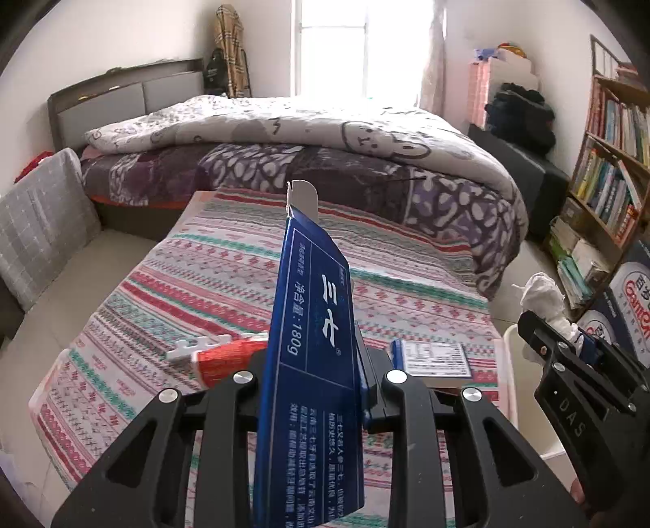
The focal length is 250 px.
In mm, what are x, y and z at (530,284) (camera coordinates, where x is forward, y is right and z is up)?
(121, 139, -10)

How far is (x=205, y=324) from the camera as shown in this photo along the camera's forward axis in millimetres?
304

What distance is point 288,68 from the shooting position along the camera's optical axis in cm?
193.5

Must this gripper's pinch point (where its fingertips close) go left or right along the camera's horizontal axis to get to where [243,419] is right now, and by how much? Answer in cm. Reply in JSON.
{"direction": "left", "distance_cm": 2.2}

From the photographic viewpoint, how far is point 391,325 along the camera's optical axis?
1.020 ft

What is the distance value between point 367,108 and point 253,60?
1907 millimetres

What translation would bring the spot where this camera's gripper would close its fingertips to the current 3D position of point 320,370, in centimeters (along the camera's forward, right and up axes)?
(-6.1, 0.0, 0.5)

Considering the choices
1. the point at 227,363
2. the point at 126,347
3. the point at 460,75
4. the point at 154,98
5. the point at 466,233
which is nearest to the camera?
the point at 227,363

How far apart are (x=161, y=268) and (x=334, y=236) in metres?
0.315

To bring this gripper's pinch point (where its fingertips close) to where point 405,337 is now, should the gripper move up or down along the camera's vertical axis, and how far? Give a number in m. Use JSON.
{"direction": "down", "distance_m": 0.052}

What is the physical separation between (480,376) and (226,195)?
1.997 feet

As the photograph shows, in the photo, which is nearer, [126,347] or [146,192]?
[126,347]

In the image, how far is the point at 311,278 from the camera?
3.54 inches

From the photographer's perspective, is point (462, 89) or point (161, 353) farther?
point (462, 89)

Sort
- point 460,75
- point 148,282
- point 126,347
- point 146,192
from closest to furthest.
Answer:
point 126,347
point 148,282
point 146,192
point 460,75

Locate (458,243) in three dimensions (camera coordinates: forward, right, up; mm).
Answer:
(448, 277, 51)

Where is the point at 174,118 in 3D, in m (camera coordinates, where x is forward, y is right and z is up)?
(1.121, -0.885, 0.913)

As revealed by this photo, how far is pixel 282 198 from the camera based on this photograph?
0.528 metres

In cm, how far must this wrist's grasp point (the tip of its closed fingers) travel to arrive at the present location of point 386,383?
6.1

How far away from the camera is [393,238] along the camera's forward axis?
454mm

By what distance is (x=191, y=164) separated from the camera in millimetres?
585

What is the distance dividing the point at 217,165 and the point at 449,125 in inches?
47.00

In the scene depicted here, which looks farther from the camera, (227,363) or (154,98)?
(154,98)

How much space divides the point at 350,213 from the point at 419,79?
214.9cm

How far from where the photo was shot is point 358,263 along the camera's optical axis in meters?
0.388

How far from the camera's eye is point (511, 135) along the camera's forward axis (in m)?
1.083

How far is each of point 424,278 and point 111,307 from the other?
1.688ft
